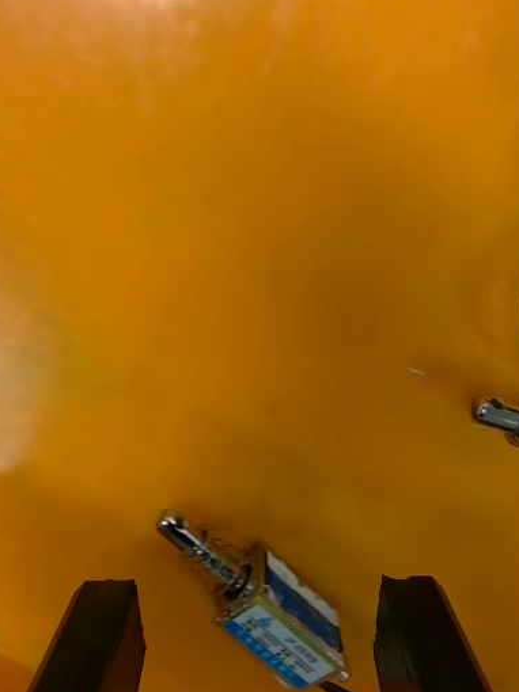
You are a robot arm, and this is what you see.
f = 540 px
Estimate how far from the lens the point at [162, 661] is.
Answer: The camera is 135 millimetres from the point at [162, 661].
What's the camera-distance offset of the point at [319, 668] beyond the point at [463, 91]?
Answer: My estimate is 30 millimetres.
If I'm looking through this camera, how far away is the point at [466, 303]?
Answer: About 97 millimetres.
